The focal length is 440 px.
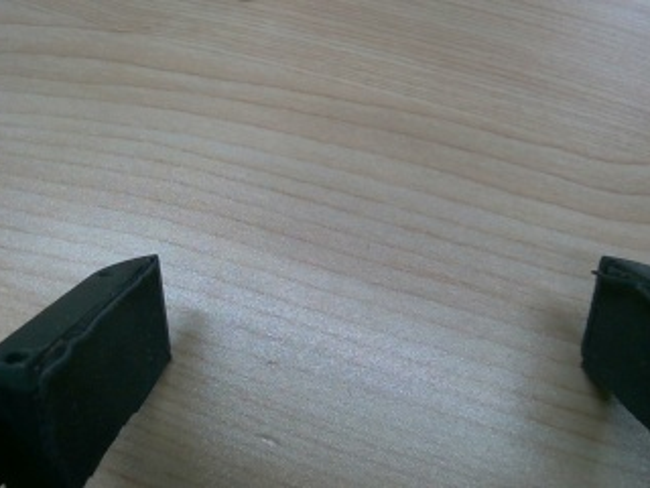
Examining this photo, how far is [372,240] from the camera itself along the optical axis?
0.110m

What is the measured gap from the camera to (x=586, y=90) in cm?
12.9

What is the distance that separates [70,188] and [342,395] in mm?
89

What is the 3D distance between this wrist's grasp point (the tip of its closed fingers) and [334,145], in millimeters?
37

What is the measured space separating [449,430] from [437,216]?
5.1 centimetres

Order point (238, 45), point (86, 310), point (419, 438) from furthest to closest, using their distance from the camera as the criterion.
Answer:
point (238, 45) > point (419, 438) > point (86, 310)

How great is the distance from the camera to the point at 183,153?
0.123m

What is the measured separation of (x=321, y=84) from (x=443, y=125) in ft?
0.125

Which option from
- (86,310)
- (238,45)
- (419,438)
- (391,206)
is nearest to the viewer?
(86,310)

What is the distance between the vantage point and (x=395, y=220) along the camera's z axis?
4.43 inches

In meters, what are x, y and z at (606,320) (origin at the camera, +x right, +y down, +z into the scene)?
(0.050, 0.014, 0.077)

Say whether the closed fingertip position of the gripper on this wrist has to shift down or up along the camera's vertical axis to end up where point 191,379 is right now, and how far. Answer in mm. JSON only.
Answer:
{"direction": "down", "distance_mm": 23}

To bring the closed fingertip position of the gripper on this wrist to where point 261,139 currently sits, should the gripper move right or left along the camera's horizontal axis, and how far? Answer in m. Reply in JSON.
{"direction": "left", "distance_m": 0.030}

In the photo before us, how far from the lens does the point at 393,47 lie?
5.44 inches

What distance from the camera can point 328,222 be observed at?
11.3cm

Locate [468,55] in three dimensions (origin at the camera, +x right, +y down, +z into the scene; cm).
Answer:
(4.5, -5.9, 13.6)

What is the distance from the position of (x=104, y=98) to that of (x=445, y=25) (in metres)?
0.109

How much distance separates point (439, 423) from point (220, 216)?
0.071 meters

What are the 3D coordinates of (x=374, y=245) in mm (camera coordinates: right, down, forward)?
(12, 0, 110)

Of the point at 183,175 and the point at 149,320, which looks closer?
the point at 149,320

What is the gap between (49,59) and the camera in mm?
139

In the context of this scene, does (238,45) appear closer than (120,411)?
No

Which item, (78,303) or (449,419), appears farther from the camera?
(449,419)

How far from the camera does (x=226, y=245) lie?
111 millimetres

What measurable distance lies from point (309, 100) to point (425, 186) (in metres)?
0.043

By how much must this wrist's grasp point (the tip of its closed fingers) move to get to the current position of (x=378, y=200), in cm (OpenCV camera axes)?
(0.2, -1.8, 0.3)

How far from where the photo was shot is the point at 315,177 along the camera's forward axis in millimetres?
119
